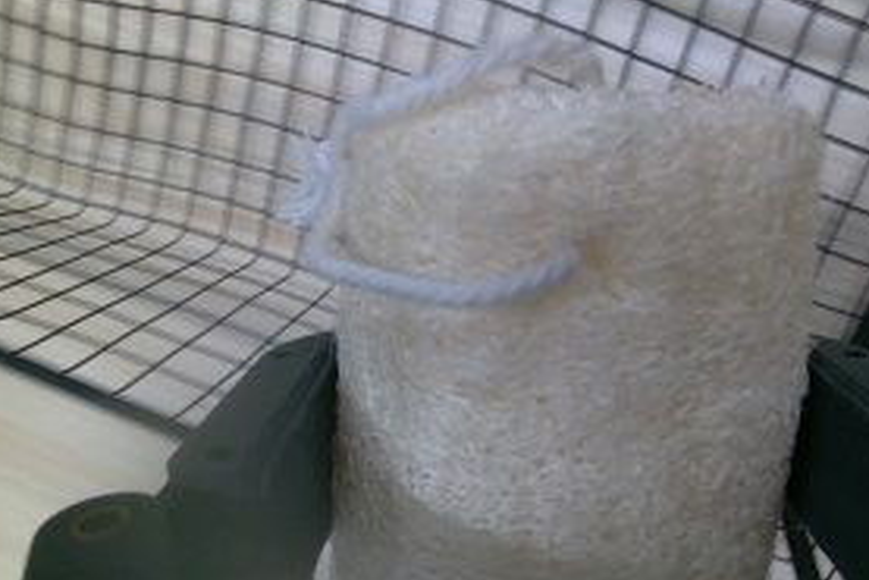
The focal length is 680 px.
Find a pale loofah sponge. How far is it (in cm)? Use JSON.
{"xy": [566, 440], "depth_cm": 7.3}
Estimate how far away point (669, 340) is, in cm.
7.1
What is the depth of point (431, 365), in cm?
7.3
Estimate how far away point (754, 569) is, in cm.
8.3
